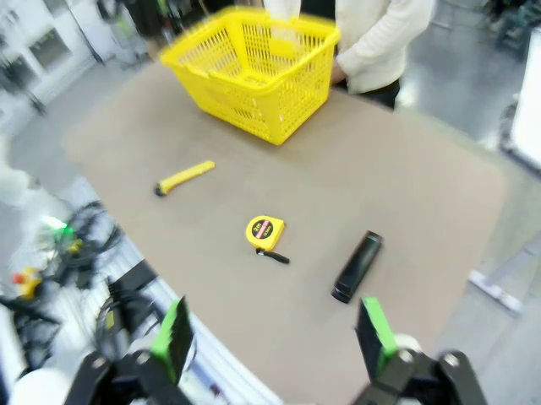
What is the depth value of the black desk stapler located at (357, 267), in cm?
44.4 centimeters.
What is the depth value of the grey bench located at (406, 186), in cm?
54.1 centimeters.
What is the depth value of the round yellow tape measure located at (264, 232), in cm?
53.0 centimeters.
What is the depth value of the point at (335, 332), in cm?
43.9 centimeters.
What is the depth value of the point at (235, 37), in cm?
72.7 centimeters.
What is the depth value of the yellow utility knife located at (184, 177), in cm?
64.9 centimeters.
